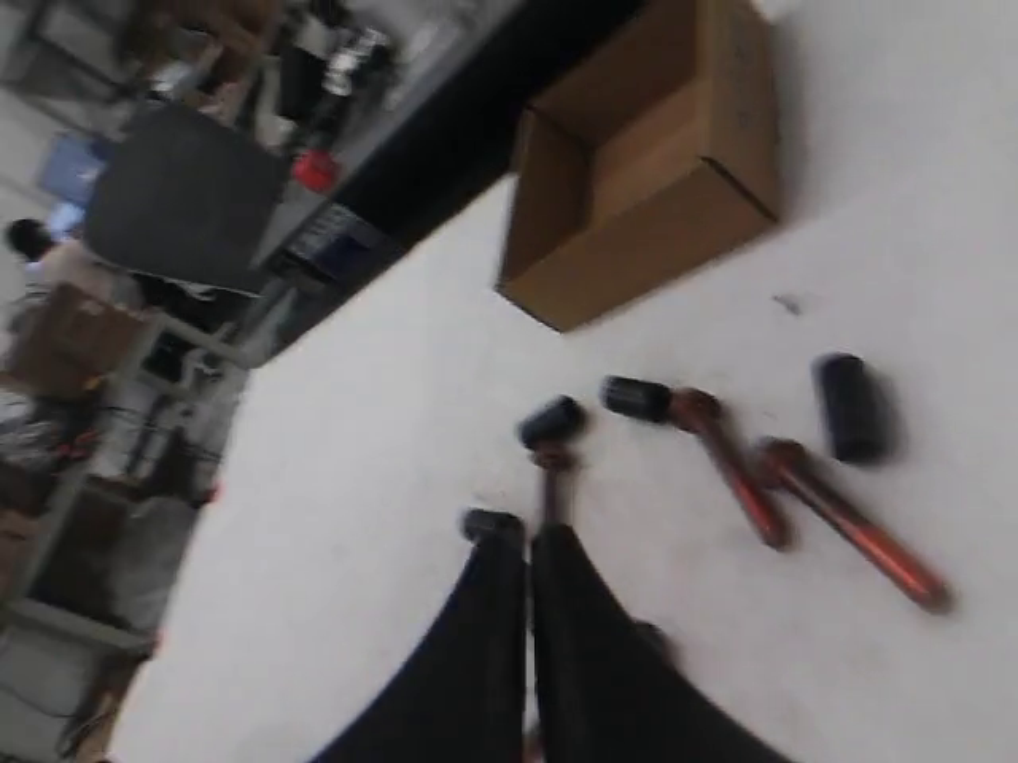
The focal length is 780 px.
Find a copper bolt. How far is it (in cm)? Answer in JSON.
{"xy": [786, 469], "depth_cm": 27.4}
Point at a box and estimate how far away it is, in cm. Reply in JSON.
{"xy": [648, 150], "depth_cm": 47.3}
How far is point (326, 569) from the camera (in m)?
0.55
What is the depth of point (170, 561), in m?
2.55
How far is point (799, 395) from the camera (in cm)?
29.4
